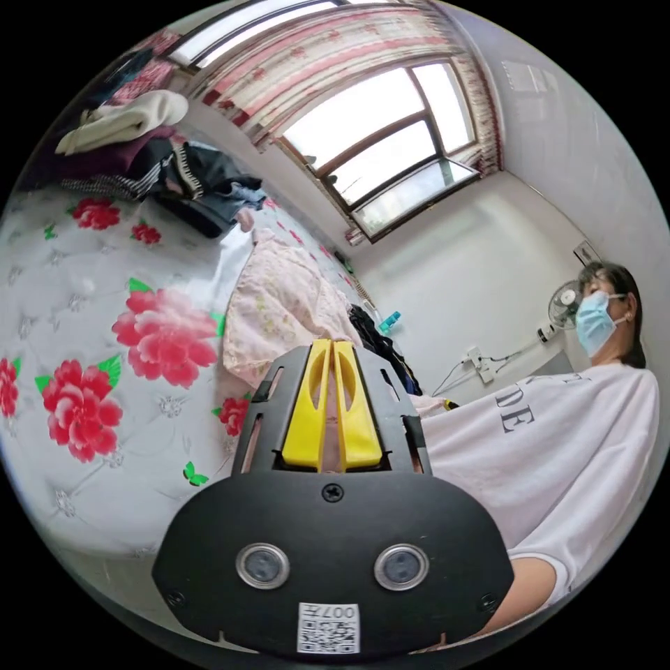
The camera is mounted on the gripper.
Query: How distant is pixel (183, 396) from pixel (366, 463) in metres? Tell me briefly.
Result: Around 0.31m, point to point.
Query: Compare pixel (454, 367) with pixel (183, 396): which one is closer to the camera? Tell me briefly.
Result: Pixel (183, 396), by the look of it.
Query: whats closer to the camera pixel (398, 335) or pixel (234, 204)
Tell me briefly.
Result: Pixel (234, 204).
Query: how far apart pixel (398, 335) and pixel (234, 204)
In metres, please. Tell me briefly.
Result: About 1.73m, straight-line.
Query: Determine whether pixel (280, 190) is positioned farther from the camera than pixel (387, 215).
Result: no
